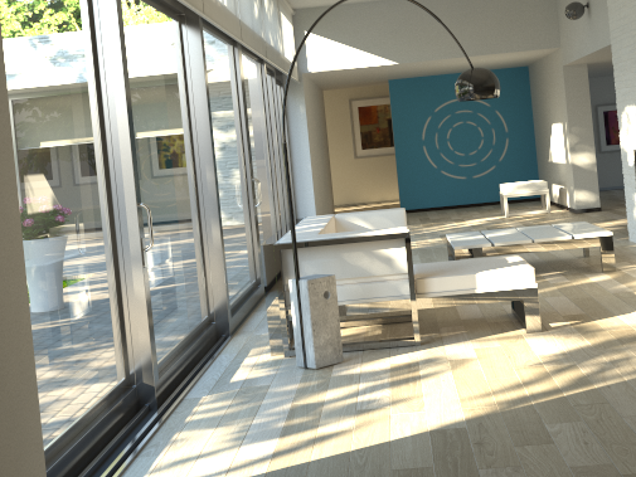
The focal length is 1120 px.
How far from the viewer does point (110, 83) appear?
531cm

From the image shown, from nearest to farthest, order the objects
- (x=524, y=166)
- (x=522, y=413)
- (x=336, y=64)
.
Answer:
(x=522, y=413) → (x=336, y=64) → (x=524, y=166)

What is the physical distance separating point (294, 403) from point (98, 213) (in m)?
1.25

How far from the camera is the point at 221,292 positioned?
7.26 metres

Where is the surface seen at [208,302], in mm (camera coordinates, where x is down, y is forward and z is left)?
(412, 7274, 707)

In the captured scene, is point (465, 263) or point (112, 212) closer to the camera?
point (112, 212)

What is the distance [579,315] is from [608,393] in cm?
205

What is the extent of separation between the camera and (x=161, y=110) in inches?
250

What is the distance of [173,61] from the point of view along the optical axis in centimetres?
681

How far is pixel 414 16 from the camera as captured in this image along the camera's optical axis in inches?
574

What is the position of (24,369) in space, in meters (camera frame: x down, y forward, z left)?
(0.38, 3.35, 0.87)

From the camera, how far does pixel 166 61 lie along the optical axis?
6614 mm

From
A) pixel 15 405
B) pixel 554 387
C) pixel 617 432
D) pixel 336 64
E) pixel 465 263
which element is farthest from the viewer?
pixel 336 64

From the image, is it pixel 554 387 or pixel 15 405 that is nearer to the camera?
pixel 15 405

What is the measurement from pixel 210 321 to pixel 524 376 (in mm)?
2626

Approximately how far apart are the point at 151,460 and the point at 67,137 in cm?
139

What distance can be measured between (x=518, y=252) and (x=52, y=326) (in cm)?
499

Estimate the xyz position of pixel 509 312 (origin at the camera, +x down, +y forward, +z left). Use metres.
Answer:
(0.47, 7.14, -1.22)

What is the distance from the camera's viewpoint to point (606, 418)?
4.37 meters

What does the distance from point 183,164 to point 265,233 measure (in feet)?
10.6

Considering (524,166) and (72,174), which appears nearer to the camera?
(72,174)

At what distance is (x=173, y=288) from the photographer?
6247 mm

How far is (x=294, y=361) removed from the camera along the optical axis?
20.4 feet
